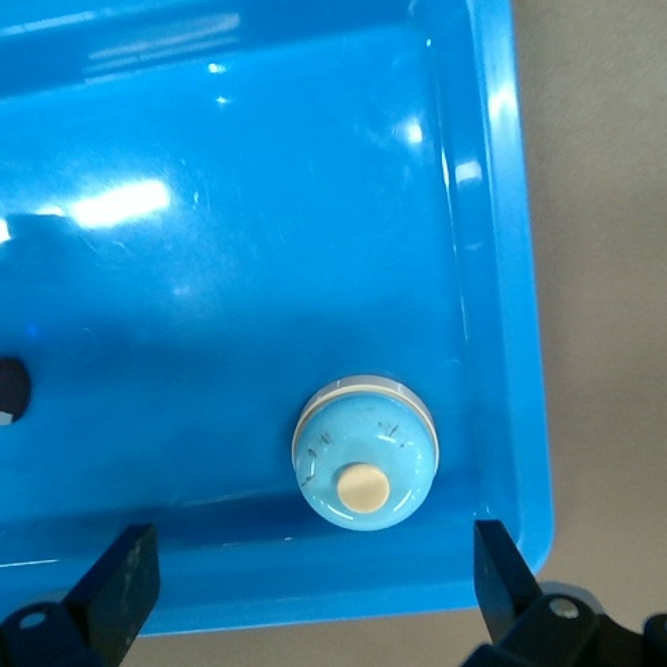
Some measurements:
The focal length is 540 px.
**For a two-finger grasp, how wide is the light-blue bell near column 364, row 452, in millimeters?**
The span of the light-blue bell near column 364, row 452 from edge to edge is 61 millimeters.

